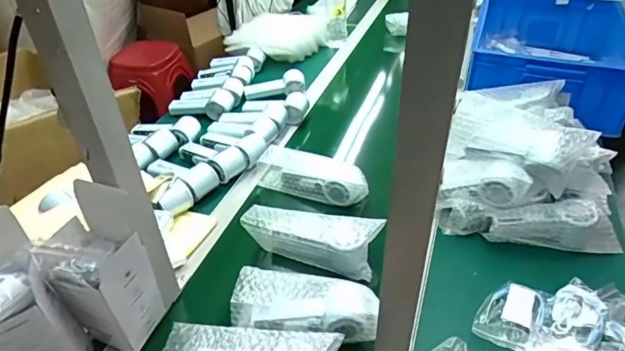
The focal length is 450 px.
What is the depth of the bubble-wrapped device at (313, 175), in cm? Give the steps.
Edge pixels: (257, 162), (369, 191)
Actual span ~ 21.9 cm
Span in the image = sqrt((369 - 257)**2 + (191 - 162)**2) = 116 px
Depth = focal length * actual span / span in the image = 450 * 21.9 / 116 = 85.0 cm
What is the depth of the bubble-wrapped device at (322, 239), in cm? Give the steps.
Edge pixels: (241, 225), (368, 248)
Actual span ~ 20.7 cm
Span in the image = sqrt((368 - 241)**2 + (248 - 225)**2) = 129 px
Depth = focal length * actual span / span in the image = 450 * 20.7 / 129 = 72.2 cm
